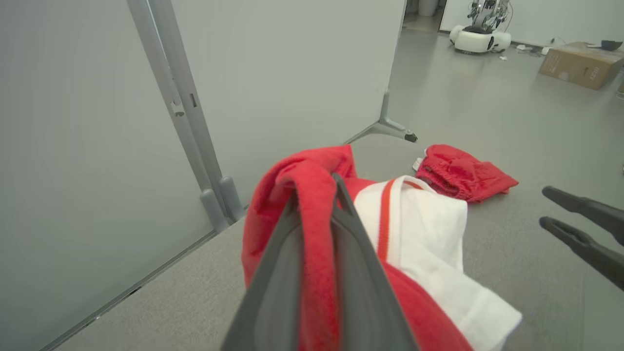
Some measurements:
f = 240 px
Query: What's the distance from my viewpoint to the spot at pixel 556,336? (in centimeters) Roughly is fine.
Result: The distance between the lens and the spot at pixel 556,336 is 28 cm.
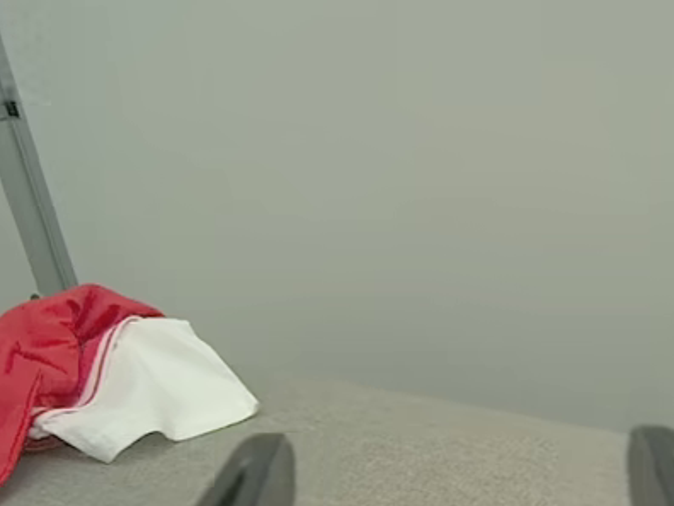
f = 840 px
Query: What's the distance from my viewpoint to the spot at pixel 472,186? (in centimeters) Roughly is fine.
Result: The distance between the lens and the spot at pixel 472,186 is 74 cm.
